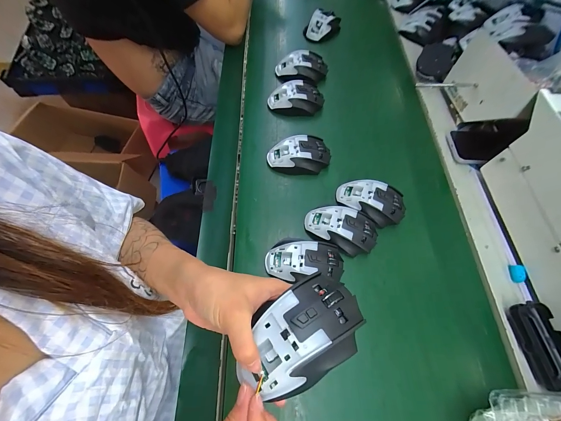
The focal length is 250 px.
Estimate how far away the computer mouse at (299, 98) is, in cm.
53.3
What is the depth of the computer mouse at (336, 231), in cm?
40.5
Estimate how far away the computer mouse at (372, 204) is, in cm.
42.9
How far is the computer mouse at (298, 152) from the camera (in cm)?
46.7
